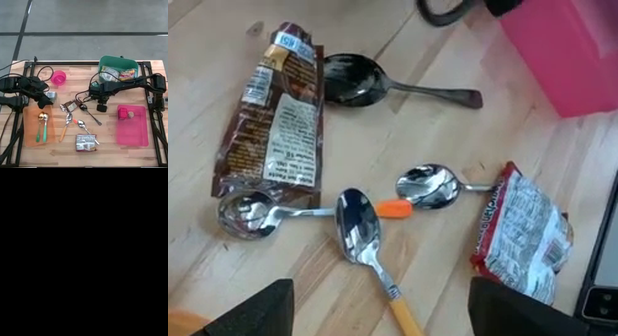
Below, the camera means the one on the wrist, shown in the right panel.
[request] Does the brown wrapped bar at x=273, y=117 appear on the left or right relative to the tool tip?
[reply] left
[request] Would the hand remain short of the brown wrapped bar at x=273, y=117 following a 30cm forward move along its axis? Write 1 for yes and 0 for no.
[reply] 0
